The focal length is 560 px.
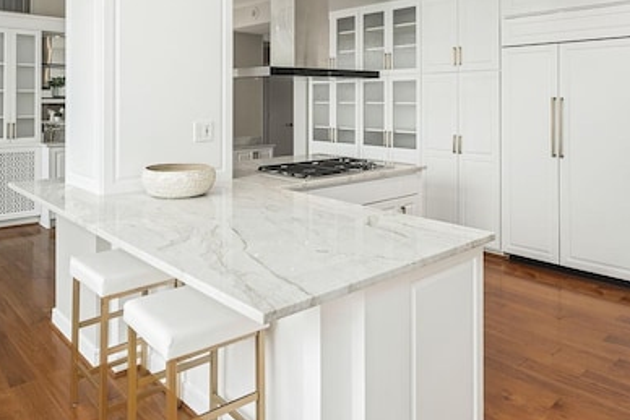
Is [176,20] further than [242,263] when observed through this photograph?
Yes

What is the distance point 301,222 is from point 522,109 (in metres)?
2.93

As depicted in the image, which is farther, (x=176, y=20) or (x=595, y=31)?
(x=595, y=31)

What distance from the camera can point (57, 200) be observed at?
108 inches

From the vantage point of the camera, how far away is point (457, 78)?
489 cm

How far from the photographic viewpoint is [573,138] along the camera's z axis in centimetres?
420

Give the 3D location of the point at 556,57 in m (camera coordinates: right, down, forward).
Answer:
(1.85, -1.17, 4.22)

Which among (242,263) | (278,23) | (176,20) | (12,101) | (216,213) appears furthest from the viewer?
(12,101)

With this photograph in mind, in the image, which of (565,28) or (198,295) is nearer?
(198,295)

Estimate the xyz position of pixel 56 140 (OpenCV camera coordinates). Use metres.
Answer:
(-2.83, -0.77, 6.12)

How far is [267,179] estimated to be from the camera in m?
3.64

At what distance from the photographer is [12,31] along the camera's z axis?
5.55 metres

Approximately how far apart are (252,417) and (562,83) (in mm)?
3426

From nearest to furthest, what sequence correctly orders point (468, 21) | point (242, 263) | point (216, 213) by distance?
point (242, 263) → point (216, 213) → point (468, 21)

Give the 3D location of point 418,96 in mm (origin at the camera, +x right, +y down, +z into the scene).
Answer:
(968, -1073, 5198)

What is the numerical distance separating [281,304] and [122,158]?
189 cm

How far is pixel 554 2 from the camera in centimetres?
419

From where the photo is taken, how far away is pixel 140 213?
2.46 metres

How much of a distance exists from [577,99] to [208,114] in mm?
2746

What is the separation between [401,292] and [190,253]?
0.68 m

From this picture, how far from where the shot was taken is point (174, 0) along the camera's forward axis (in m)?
3.00

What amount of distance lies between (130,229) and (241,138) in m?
5.57

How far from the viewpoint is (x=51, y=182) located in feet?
11.0
